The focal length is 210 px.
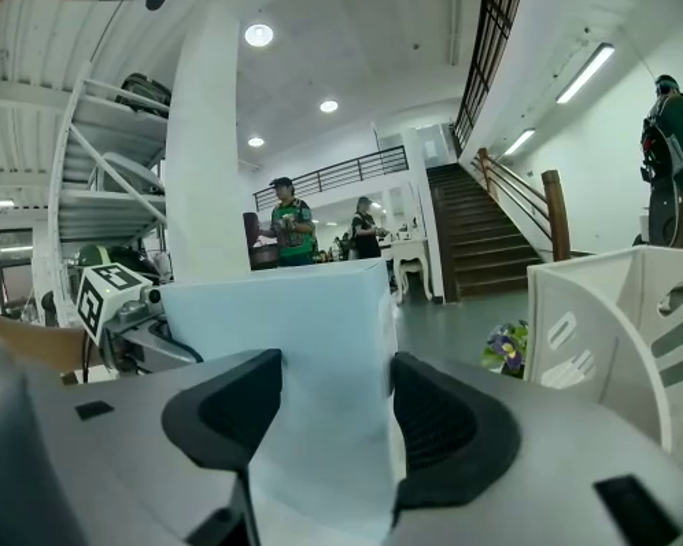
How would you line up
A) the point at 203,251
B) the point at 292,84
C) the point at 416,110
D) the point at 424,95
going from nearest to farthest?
1. the point at 203,251
2. the point at 292,84
3. the point at 424,95
4. the point at 416,110

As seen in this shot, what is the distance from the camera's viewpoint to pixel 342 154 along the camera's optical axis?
6.406 metres

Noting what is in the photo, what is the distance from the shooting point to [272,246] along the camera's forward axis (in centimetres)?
163.3

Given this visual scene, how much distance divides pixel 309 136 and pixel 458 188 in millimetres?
5497

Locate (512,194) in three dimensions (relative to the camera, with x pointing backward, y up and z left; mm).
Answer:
(-2754, 1246, -2870)

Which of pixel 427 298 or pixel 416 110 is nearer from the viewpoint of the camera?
pixel 427 298

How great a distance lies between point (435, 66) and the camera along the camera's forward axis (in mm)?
3965

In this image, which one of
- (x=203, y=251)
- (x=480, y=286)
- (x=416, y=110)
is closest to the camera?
(x=203, y=251)

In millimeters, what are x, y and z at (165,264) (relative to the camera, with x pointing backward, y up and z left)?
(-4327, 129, 4471)

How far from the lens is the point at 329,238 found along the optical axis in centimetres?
745.4

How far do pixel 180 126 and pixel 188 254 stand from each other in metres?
0.546

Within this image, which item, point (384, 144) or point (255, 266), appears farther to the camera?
point (384, 144)

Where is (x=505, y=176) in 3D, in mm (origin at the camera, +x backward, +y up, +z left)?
(-2972, 1686, -3011)

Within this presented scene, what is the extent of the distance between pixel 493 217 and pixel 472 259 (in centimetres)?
112.5

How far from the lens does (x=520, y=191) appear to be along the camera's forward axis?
2.306m

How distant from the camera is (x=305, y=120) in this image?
574.2cm

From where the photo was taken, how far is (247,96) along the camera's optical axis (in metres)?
4.189

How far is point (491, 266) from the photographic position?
2.341m

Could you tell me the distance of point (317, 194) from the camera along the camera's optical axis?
6.774m

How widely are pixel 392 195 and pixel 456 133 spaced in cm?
267.1

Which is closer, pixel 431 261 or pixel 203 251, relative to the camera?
pixel 203 251

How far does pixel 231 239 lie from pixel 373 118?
24.280 feet

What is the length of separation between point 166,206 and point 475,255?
3.184 meters
